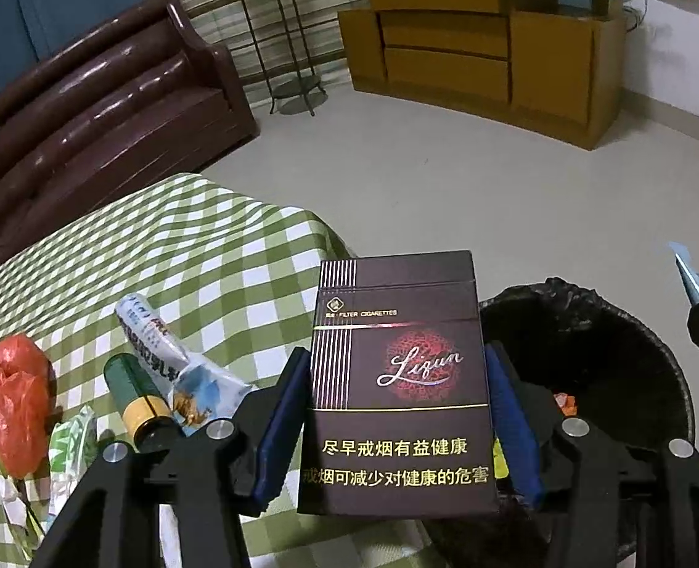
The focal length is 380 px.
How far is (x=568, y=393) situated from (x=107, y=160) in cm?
177.7

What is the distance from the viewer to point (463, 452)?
8.8 centimetres

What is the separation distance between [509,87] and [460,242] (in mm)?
704

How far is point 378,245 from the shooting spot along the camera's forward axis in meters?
1.04

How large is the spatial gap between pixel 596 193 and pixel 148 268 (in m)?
1.17

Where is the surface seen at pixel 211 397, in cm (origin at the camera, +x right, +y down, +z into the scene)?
(-5.5, 4.5, 13.9)

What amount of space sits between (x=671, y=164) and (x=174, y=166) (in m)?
2.08

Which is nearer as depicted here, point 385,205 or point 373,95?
point 385,205

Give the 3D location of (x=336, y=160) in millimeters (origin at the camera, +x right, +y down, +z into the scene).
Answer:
(-55, -471, 1405)

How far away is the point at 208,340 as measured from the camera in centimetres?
17.1

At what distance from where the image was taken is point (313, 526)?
0.11m

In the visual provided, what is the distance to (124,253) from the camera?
0.28 meters

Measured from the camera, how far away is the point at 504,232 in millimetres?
951

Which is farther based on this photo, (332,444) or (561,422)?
(332,444)

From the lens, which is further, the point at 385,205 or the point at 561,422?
the point at 385,205

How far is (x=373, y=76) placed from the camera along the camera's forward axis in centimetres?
167.6

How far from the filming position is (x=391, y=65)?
1540 mm

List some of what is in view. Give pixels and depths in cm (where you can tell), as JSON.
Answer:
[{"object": "black lined trash bin", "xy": [607, 340], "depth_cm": 22.8}, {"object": "green checked table", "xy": [175, 242], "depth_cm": 27.5}, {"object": "brown leather sofa", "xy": [83, 124], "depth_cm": 148.3}, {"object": "dark cigarette pack", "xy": [397, 402], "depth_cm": 9.9}, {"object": "red plastic bag", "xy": [18, 402]}, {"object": "metal plant stand", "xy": [280, 32], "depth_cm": 167.7}]
